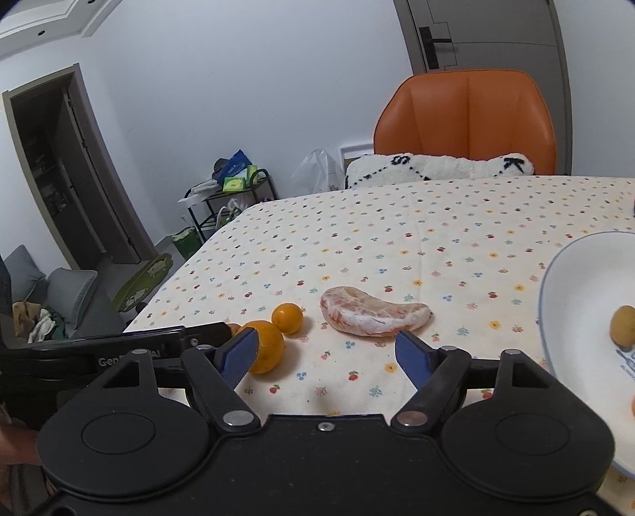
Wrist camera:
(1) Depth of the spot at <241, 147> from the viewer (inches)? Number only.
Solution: 71.6
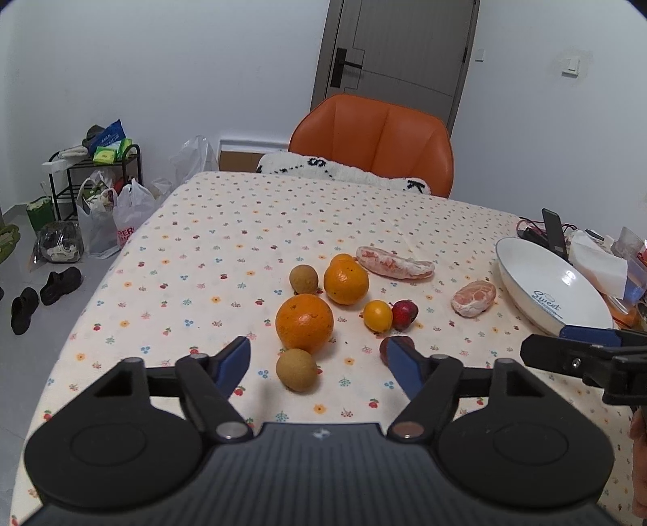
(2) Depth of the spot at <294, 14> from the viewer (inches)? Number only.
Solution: 46.3
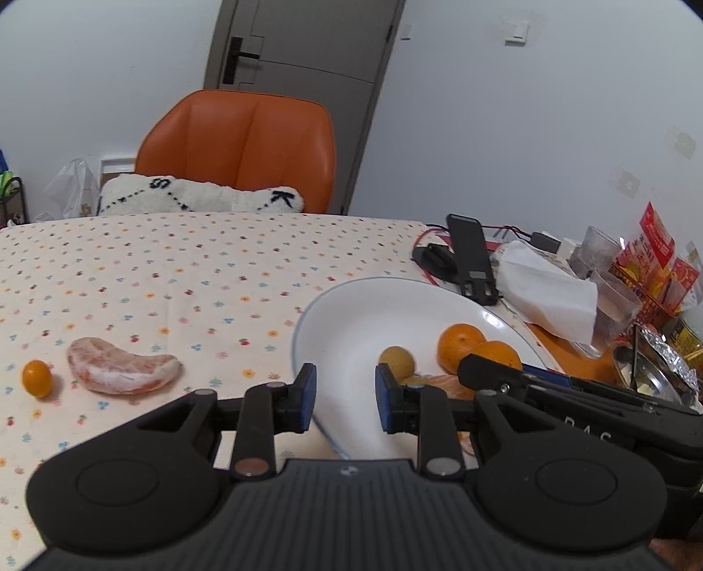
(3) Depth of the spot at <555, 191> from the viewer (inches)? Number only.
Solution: 30.2
